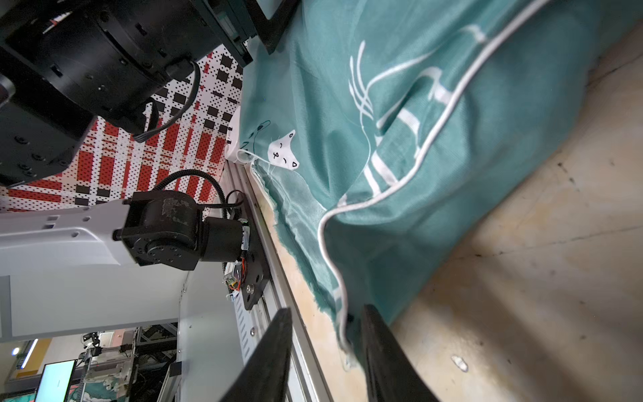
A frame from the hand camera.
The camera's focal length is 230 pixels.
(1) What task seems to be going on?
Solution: Handling or folding a piece of fabric
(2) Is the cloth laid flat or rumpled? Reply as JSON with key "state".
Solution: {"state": "rumpled"}
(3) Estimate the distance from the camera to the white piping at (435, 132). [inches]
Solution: 3.0
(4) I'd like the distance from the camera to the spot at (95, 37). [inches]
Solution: 5.7
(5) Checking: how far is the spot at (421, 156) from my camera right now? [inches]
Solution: 3.2
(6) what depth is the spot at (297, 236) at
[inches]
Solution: 9.8
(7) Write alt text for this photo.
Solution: A robot gripper's dark fingers reach the white-trimmed edge of a teal printed cloth on a table, with robot arm parts at the left.
